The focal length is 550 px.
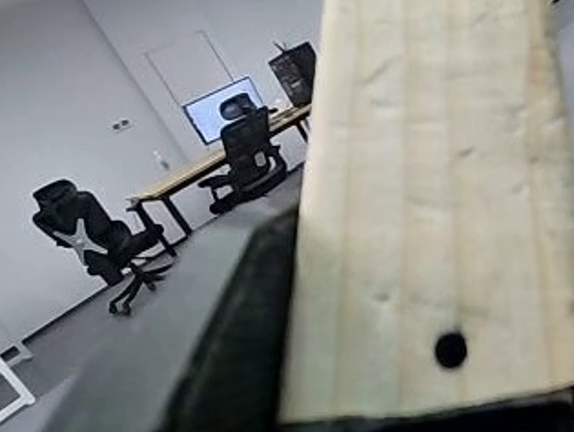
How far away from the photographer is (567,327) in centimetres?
6.4

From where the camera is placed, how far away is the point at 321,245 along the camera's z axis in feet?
0.25

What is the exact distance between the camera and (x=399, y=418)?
0.07 m

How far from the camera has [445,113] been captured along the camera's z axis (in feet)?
0.25

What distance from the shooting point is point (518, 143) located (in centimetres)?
7.2

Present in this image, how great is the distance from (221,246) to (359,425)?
2.7cm

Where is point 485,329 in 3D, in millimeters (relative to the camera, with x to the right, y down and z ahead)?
(25, 14, 66)

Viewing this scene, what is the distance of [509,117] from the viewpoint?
7.4 centimetres

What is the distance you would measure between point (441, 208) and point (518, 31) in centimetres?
3.1

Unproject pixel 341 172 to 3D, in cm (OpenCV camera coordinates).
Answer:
(0.8, -0.6, 7.8)

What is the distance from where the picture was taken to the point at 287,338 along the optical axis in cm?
7.3

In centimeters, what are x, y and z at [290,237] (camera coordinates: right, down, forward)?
(0.1, 0.3, 7.6)

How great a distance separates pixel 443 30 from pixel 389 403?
0.05 metres

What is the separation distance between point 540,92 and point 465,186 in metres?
0.02

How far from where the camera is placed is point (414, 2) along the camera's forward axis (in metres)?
0.08

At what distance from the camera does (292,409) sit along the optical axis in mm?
70

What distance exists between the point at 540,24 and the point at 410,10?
0.067 feet
